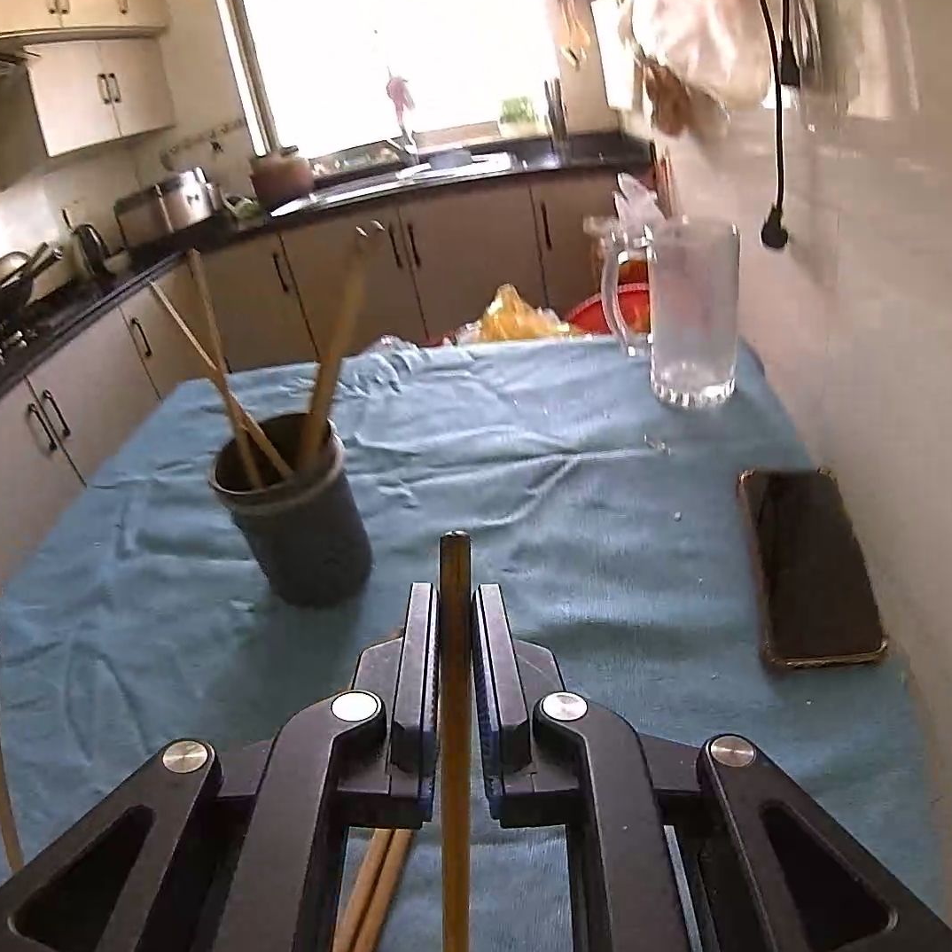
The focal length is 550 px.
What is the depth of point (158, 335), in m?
1.416
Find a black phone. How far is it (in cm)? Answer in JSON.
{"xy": [812, 580], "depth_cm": 26.5}
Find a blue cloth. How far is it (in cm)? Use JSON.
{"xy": [143, 631], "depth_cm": 33.9}
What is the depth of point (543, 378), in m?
0.520
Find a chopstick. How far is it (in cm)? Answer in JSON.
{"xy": [355, 284], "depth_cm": 29.8}
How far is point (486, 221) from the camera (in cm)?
136.1
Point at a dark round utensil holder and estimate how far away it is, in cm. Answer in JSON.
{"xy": [305, 532], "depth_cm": 30.5}
